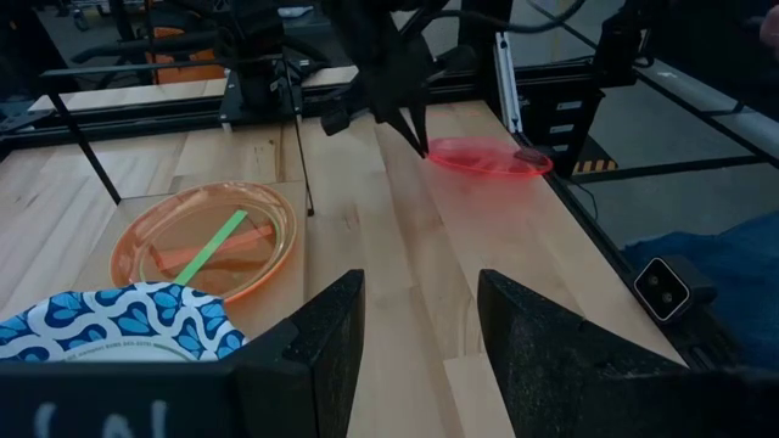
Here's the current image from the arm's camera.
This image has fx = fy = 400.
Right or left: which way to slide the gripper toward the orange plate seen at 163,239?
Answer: left
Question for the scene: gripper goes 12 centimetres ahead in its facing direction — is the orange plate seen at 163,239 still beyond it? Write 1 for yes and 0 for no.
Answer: 1
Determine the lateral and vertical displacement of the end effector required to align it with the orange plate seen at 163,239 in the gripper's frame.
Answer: left 22.1 centimetres and down 8.2 centimetres
